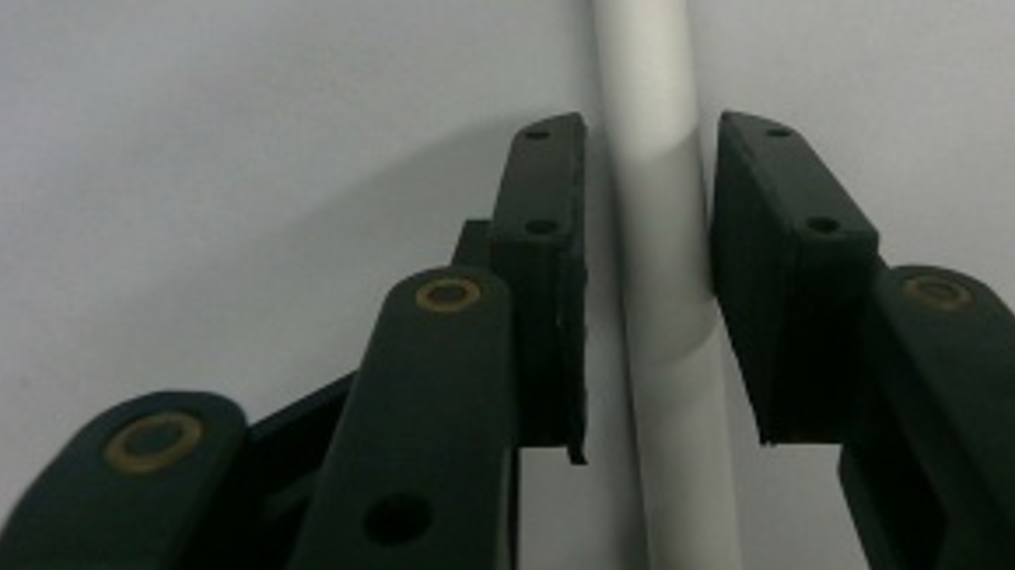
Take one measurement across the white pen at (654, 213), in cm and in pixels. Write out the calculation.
Real size: about 1.1 cm
Edges: (619, 217), (706, 208)
Apparent size = sqrt((706 - 619)^2 + (217 - 208)^2) = 87 px
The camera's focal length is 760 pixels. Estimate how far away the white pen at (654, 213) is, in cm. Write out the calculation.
Depth = focal length * real size / apparent size = 760 * 1.1 / 87 = 9.6 cm
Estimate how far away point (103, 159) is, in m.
0.10
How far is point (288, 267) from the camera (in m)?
0.11
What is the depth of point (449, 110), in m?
0.11
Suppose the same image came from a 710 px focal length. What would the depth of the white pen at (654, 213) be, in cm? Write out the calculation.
Depth = focal length * real size / apparent size = 710 * 1.1 / 87 = 9.0 cm
